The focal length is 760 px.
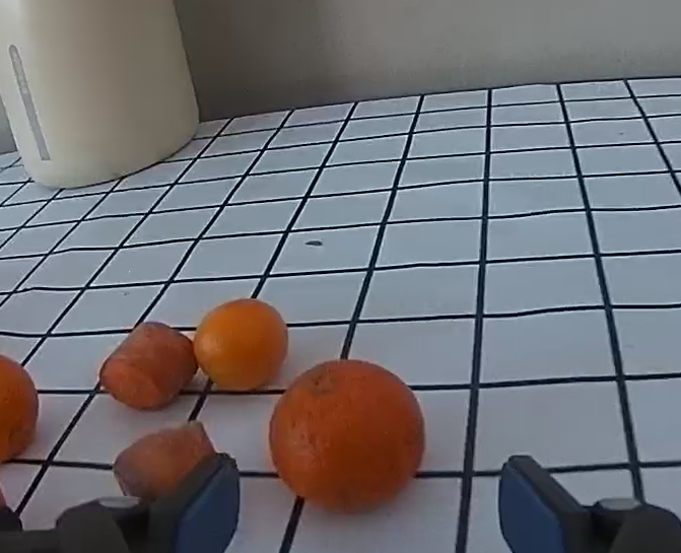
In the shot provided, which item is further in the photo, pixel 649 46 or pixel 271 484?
pixel 649 46

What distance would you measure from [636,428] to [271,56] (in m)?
0.44

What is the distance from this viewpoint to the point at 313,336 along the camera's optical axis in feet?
0.94

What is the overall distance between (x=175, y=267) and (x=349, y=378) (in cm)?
18.2

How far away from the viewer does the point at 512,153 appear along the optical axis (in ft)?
1.33

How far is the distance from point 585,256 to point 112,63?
31.9 centimetres

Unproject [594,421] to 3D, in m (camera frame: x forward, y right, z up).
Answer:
(0.217, 0.076, -0.044)

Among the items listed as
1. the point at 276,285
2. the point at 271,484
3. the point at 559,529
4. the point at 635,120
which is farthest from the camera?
the point at 635,120

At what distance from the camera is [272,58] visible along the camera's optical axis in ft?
1.86

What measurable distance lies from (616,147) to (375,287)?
17.4 cm

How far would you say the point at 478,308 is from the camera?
28.2cm

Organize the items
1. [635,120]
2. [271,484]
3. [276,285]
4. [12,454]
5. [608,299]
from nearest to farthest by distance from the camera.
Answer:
[271,484] < [12,454] < [608,299] < [276,285] < [635,120]

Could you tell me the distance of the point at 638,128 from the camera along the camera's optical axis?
410mm

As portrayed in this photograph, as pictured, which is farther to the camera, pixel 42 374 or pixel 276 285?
pixel 276 285

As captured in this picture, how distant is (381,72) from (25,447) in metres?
0.40

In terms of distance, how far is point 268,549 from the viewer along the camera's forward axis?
0.649 ft

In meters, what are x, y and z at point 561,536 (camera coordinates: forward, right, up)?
(0.091, 0.028, -0.034)

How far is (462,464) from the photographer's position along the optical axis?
0.21 m

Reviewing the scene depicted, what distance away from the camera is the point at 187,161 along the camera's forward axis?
1.617ft

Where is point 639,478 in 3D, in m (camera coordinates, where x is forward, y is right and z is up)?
(0.193, 0.082, -0.056)

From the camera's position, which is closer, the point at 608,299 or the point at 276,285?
the point at 608,299

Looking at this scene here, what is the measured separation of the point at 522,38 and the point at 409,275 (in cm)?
29.0

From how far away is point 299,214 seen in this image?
1.262 ft
